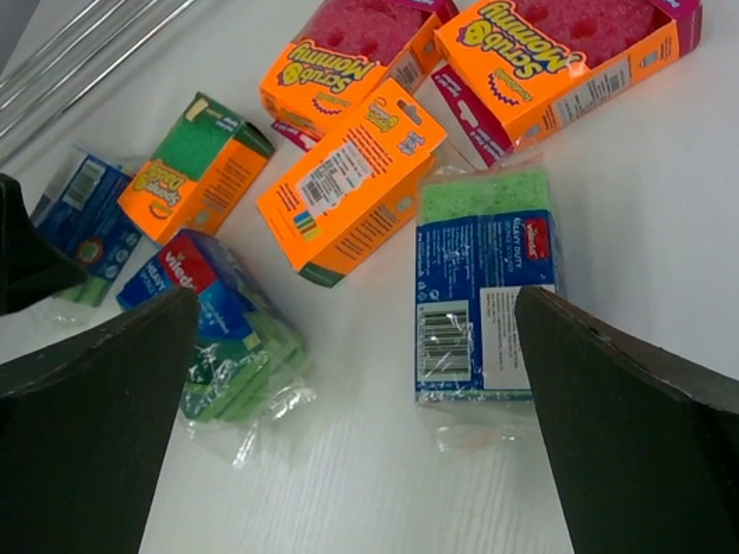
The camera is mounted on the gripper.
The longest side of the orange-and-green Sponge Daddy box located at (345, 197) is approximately 13.0 cm.
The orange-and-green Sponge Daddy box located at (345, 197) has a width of 8.0 cm.
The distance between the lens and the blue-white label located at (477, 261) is 28.4 cm.
